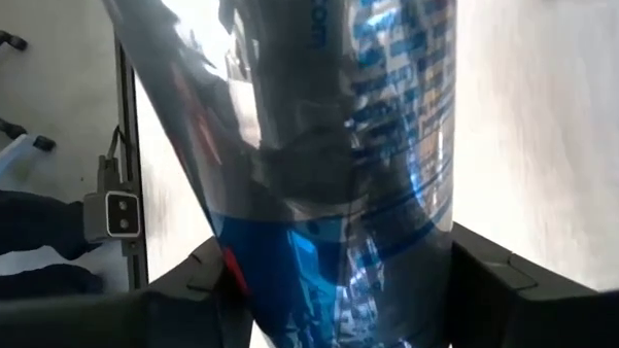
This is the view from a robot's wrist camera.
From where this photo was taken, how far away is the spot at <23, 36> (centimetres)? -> 138.9 centimetres.
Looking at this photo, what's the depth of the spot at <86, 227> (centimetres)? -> 30.7 centimetres.
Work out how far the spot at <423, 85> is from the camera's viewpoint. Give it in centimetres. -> 6.0 centimetres.
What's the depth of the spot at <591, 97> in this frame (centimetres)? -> 33.1 centimetres.
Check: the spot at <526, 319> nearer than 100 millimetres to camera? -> Yep.
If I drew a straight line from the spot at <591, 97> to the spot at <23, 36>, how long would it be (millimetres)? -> 1892 millimetres.
